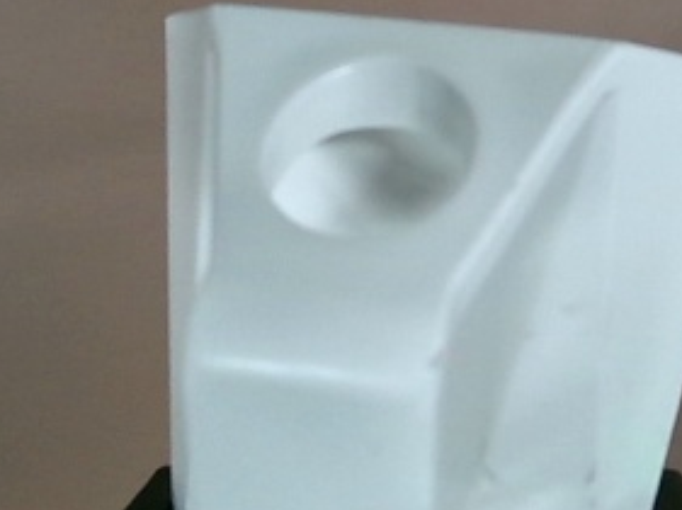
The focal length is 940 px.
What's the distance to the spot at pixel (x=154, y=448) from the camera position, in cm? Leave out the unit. 57.0
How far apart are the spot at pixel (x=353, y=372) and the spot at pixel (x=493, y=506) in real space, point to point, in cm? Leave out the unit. 3.9
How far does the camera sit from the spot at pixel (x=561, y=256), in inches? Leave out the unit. 4.2
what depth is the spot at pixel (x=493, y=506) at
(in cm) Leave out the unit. 11.9
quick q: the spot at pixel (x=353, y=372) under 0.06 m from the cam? no
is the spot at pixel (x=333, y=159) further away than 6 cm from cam yes
